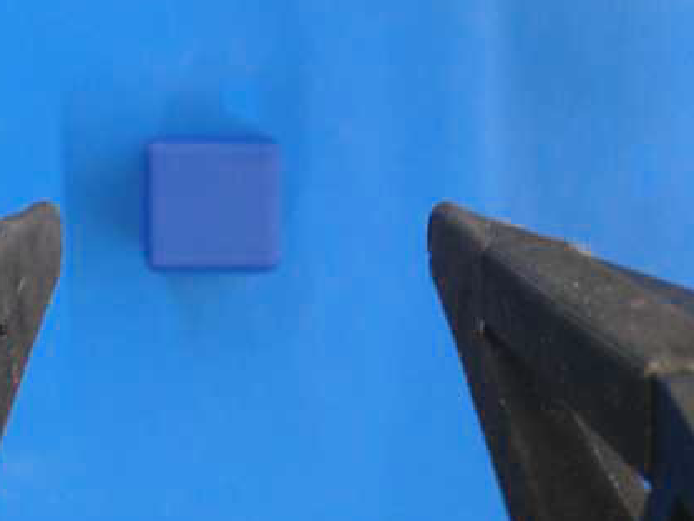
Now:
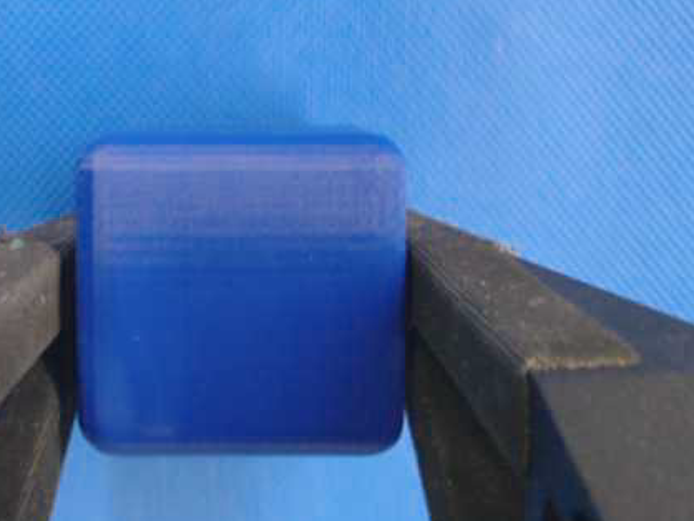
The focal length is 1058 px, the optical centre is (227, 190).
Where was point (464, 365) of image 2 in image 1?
on the gripper
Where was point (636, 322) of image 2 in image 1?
on the gripper
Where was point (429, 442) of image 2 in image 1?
on the gripper
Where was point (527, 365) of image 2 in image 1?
on the gripper
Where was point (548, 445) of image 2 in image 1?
on the gripper
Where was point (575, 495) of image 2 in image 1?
on the gripper
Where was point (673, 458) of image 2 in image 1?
on the gripper
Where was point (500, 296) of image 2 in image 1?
on the gripper
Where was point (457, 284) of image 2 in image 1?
on the gripper
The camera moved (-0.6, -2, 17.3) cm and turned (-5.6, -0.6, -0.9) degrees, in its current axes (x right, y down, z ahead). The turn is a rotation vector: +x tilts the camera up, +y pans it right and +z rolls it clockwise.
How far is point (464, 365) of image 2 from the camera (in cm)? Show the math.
Same point in image 1: it moves with the camera, so can't triangulate
Depth ~ 11.9 cm
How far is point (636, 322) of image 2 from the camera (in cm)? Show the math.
Same point in image 1: it moves with the camera, so can't triangulate
Depth ~ 10.4 cm
